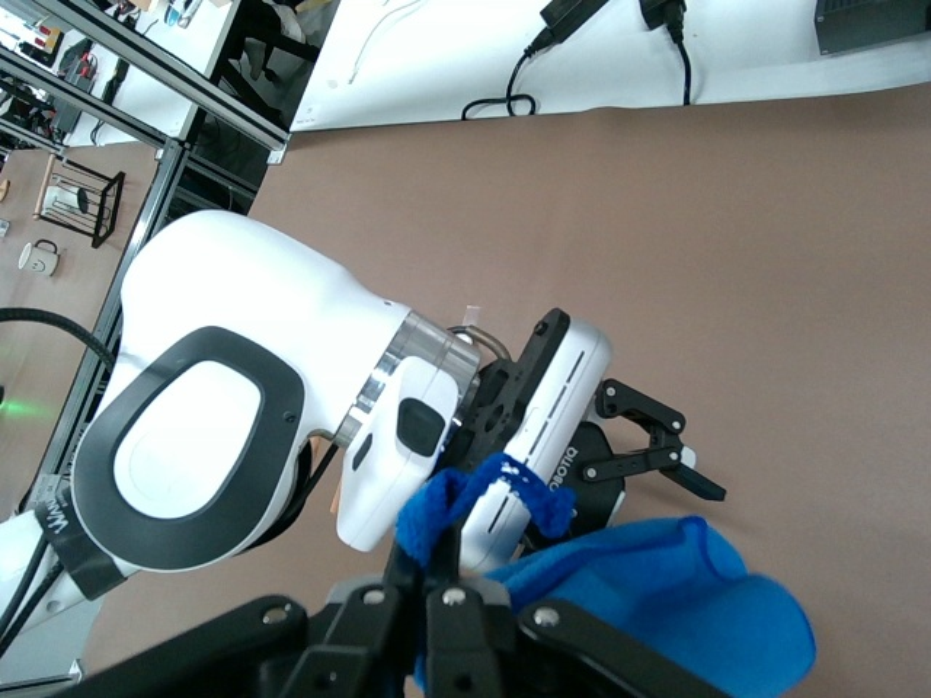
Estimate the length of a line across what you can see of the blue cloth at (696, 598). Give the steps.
Actual size ≈ 8.2 cm
Edge pixels: (558, 545), (813, 644)
Size in the image = sqrt((813 - 558)^2 + (644 - 545)^2) = 274 px
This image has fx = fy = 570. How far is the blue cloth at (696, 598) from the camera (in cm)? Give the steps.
Distance from the camera = focal length * actual size / size in the image = 570 * 8.2 / 274 = 17.1 cm
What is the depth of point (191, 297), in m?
0.274
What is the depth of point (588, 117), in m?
0.675
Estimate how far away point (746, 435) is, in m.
0.481
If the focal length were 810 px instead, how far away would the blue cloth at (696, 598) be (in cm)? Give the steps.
Distance from the camera = focal length * actual size / size in the image = 810 * 8.2 / 274 = 24.2 cm
